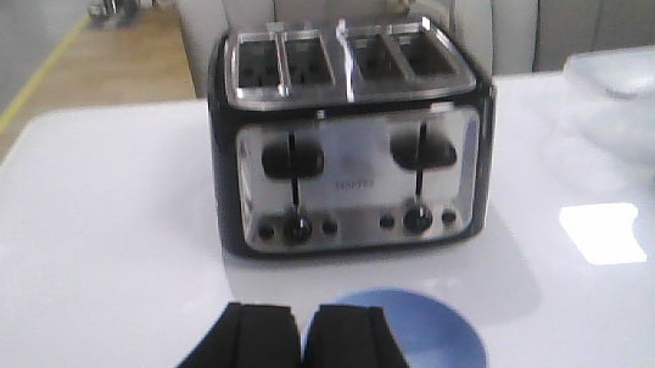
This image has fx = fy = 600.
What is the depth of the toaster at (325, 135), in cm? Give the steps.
Physical size ≈ 24.3 cm
Edge pixels: (212, 144), (492, 123)
Apparent size = sqrt((492 - 212)^2 + (144 - 123)^2) = 281 px
Depth = focal length * physical size / apparent size = 600 * 24.3 / 281 = 51.9 cm
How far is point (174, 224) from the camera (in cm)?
65.8
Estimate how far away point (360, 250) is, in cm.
58.3
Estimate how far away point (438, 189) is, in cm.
55.2
